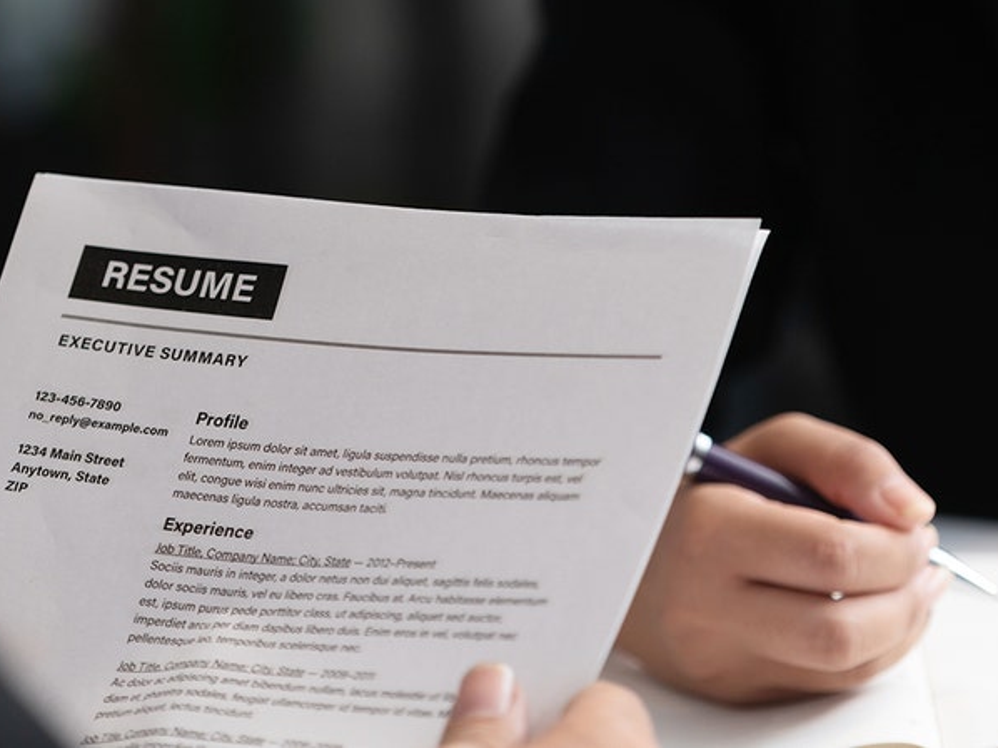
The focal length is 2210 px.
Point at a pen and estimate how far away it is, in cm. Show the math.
Pixel: (796, 496)
Edge pixels: (693, 449), (997, 586)
Span in pixels = sqrt((997 - 693)^2 + (586 - 449)^2) = 333 px
True span ≈ 12.3 cm
Depth = focal length * true span / span in pixels = 2210 * 12.3 / 333 = 81.6 cm
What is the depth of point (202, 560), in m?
0.70
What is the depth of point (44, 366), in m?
0.74
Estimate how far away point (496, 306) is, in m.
0.72
